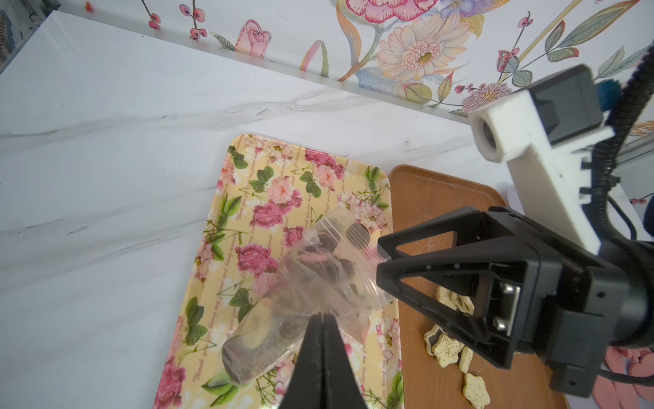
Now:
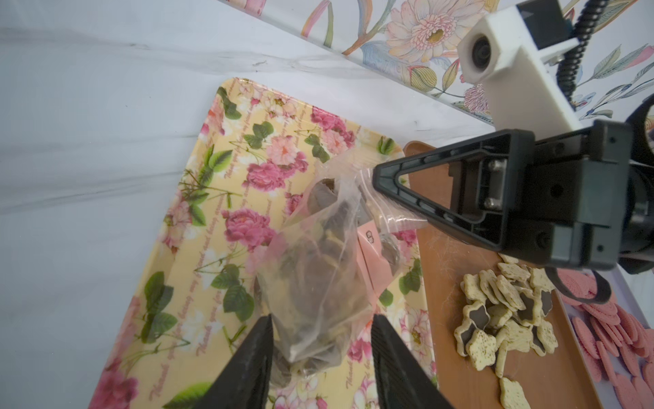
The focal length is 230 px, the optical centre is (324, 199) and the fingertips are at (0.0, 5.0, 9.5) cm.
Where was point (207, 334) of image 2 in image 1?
[227, 339]
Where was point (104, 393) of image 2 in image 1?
[167, 377]
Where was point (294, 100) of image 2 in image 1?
[290, 145]
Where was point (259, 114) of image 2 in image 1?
[262, 160]
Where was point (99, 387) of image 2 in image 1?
[164, 373]
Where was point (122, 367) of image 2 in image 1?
[175, 361]
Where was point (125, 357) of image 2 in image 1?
[177, 355]
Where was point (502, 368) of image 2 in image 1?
[466, 366]
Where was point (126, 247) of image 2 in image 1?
[172, 280]
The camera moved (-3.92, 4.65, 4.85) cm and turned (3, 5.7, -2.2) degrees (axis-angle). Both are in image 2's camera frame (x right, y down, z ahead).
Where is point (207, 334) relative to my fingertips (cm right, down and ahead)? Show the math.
In image 1: (227, 339)
Lens distortion: small, but non-square pixels can throw off triangulation
Depth ≈ 14.3 cm
Right of the camera ≈ -7.3 cm
Down from the camera ≈ 7.9 cm
From the fingertips = (right, down, depth) - fingertips = (-7.3, 7.9, 14.3) - (0.0, 5.0, 9.5) = (-7.3, 2.9, 4.8) cm
Would closing now pinch that exact spot? no
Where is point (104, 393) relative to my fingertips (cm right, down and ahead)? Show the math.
In image 1: (167, 377)
Lens distortion: small, but non-square pixels can throw off triangulation
Depth ≈ 10.9 cm
Right of the camera ≈ -10.4 cm
Down from the camera ≈ 8.6 cm
From the fingertips = (right, down, depth) - fingertips = (-10.4, 8.6, 10.9) - (0.0, 5.0, 9.5) = (-10.4, 3.6, 1.4) cm
Would closing now pinch that exact spot? no
